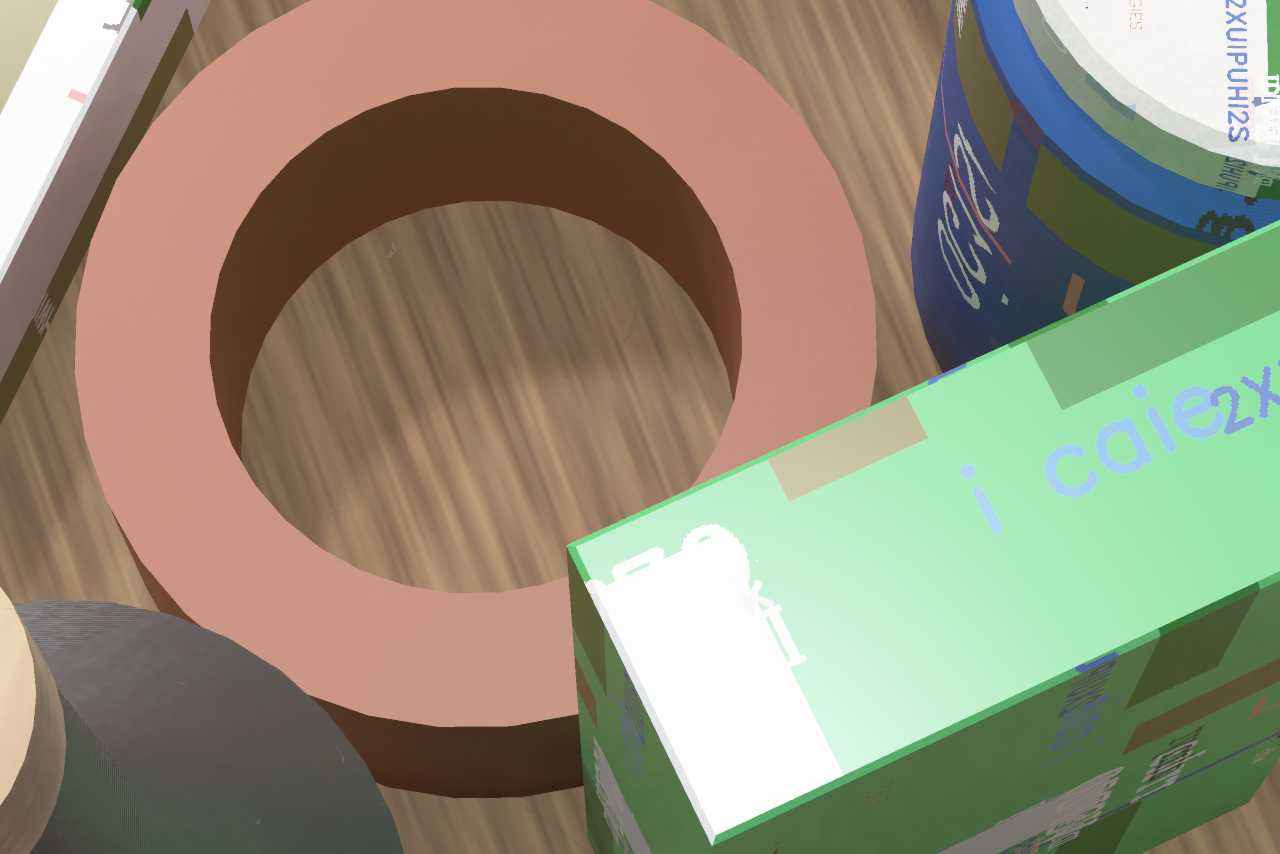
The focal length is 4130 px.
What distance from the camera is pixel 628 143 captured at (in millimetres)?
603

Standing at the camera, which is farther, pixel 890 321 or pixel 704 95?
pixel 890 321

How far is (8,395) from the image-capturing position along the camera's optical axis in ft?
2.074

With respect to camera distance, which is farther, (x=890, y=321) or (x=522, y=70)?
(x=890, y=321)

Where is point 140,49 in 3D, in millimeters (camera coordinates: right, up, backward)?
(-76, 57, -627)

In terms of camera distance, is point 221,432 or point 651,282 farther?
point 651,282

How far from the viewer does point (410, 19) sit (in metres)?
0.603

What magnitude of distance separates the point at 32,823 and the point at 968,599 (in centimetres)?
15.6

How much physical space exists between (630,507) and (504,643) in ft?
0.200

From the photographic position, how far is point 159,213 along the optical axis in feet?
1.950

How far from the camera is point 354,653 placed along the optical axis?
1.887 ft

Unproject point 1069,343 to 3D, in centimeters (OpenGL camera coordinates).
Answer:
(4.8, 0.9, -46.3)

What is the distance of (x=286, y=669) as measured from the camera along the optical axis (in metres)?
0.575

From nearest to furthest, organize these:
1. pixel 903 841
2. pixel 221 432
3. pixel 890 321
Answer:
pixel 903 841
pixel 221 432
pixel 890 321

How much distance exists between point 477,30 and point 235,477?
0.076 m

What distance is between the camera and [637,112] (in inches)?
23.57

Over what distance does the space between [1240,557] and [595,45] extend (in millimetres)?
177

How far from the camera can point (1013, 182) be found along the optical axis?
1.767ft

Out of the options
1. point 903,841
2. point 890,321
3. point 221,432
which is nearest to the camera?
point 903,841

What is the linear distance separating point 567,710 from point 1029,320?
3.30 inches

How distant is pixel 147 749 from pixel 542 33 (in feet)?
0.773

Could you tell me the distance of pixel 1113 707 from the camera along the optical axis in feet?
1.586

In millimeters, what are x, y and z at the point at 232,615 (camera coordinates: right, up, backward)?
(-57, -26, -577)
